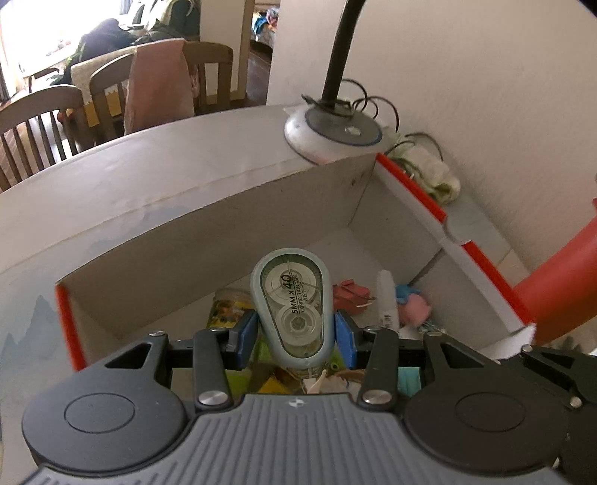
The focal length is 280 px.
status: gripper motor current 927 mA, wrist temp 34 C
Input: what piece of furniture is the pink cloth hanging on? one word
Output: Chair
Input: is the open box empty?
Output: No, there are several small items in it.
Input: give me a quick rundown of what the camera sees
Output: A black gripper is holding a correction tape dispenser over an open red-edged box of small items on a table, with a lamp base and wooden chairs behind.
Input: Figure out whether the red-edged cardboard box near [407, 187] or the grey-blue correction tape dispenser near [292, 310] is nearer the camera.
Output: the grey-blue correction tape dispenser
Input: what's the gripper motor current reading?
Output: The gripper motor current is 927 mA.
